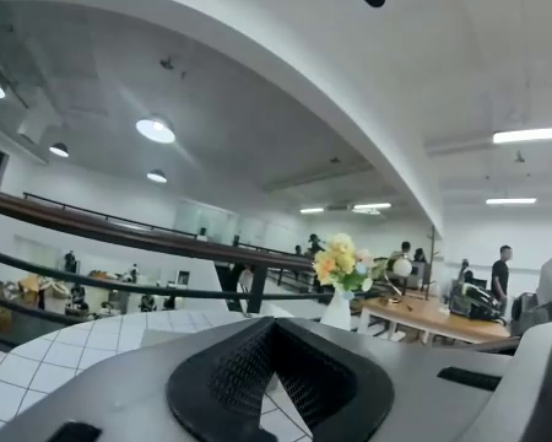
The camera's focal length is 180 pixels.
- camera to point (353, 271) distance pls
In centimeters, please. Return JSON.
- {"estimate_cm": 50.6}
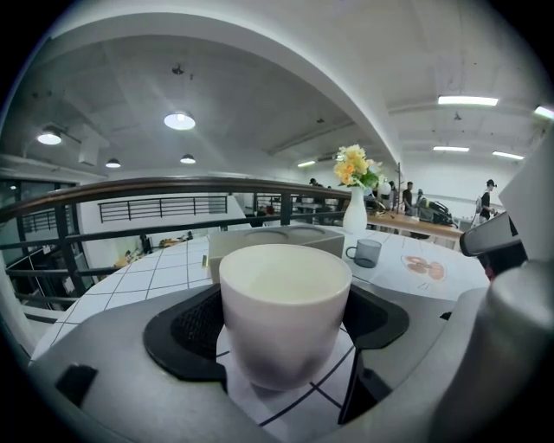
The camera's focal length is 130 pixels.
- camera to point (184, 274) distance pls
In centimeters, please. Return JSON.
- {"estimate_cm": 19.4}
